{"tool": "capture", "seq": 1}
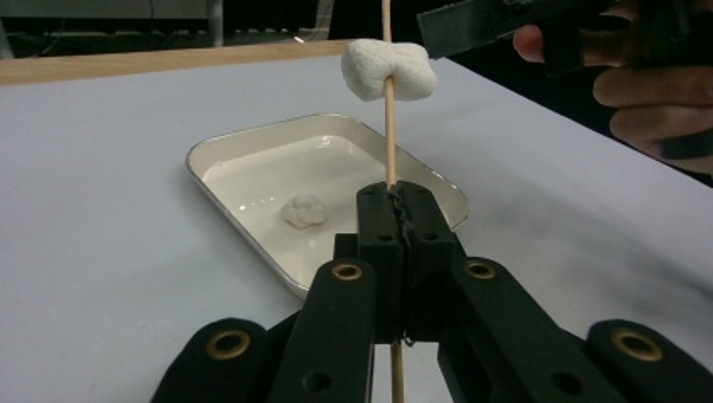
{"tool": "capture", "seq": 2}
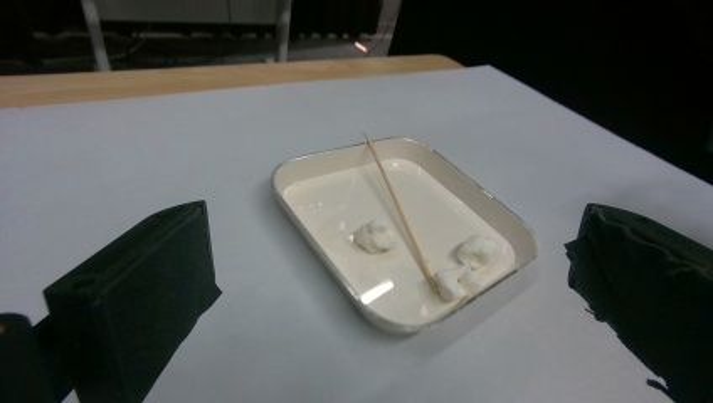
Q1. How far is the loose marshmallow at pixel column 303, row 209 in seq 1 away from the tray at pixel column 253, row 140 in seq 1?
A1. 80 millimeters

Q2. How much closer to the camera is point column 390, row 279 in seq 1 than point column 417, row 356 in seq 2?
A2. 114 millimeters

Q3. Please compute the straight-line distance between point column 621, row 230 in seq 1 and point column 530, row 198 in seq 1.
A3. 81 millimeters

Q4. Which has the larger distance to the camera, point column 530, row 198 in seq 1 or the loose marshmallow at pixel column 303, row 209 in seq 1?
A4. Point column 530, row 198 in seq 1

